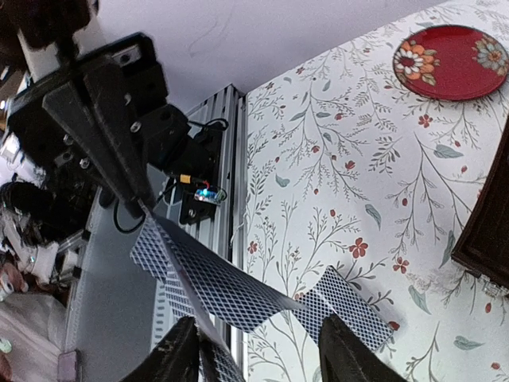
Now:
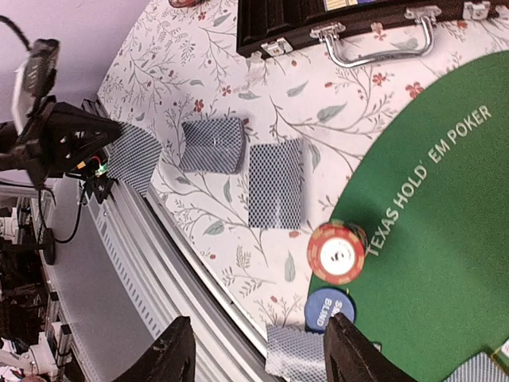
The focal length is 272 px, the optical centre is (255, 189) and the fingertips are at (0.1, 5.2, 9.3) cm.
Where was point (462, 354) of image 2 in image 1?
out of view
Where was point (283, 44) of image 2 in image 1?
[500, 292]
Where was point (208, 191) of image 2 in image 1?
[301, 353]
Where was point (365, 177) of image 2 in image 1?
out of view
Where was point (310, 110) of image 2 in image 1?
[459, 378]
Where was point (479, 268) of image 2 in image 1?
out of view
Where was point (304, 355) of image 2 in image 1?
out of view
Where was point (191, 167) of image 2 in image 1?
[303, 320]
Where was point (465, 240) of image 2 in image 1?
out of view
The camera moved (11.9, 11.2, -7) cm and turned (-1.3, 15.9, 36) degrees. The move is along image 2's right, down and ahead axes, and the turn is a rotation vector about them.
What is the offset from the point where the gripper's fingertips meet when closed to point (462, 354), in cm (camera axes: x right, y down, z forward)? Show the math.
Match in image 1: out of view, so can't triangulate
Estimated depth ≈ 15.2 cm
Right of the camera ≈ 17.4 cm
Down from the camera ≈ 13.9 cm
From the fingertips = (right, down, depth) − fingertips = (17.4, 13.9, 15.2) − (0.1, 5.2, 9.3) = (17.3, 8.7, 5.9) cm
If I closed now, would that point be between the fingertips? no
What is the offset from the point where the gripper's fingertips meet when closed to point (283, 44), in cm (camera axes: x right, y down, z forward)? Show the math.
Match in image 1: (500, 292)
Lens distortion: too large to triangulate
Estimated depth ≈ 25.1 cm
Right of the camera ≈ 2.8 cm
Down from the camera ≈ -14.8 cm
From the fingertips = (right, down, depth) − fingertips = (2.8, -14.8, 25.1) − (0.1, 5.2, 9.3) = (2.7, -20.0, 15.8) cm
If I closed now, would that point be between the fingertips? no
